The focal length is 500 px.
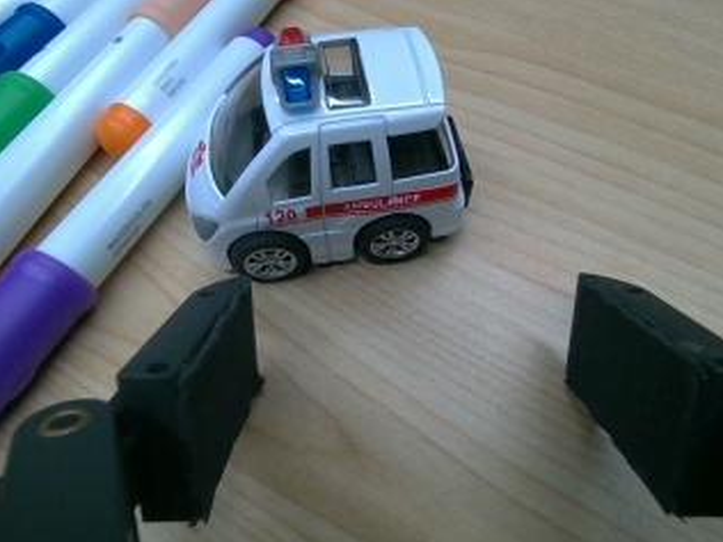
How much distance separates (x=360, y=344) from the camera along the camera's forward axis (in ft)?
0.353

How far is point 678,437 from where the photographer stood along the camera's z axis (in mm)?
63

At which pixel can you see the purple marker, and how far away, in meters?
(58, 282), 0.098 meters

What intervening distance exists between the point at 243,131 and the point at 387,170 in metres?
0.029

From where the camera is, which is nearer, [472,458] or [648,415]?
[648,415]

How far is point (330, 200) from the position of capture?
0.096m

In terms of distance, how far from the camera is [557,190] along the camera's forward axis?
128mm

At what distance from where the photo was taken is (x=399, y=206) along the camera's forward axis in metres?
0.101

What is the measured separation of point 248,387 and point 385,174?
4.6 cm

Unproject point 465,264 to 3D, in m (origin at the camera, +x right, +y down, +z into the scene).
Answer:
(0.025, -0.002, 0.117)

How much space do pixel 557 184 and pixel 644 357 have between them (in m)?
0.071

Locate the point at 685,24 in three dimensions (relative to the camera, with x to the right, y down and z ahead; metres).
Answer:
(0.109, -0.083, 0.164)

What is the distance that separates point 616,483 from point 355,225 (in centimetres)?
7.1

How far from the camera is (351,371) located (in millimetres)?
104

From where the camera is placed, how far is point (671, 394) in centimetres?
6.4

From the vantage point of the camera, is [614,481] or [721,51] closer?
[614,481]

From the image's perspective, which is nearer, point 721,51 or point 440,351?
point 440,351

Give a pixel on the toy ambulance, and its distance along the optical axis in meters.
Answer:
[332, 145], 0.088 meters

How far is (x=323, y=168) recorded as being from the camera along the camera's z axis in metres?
0.091
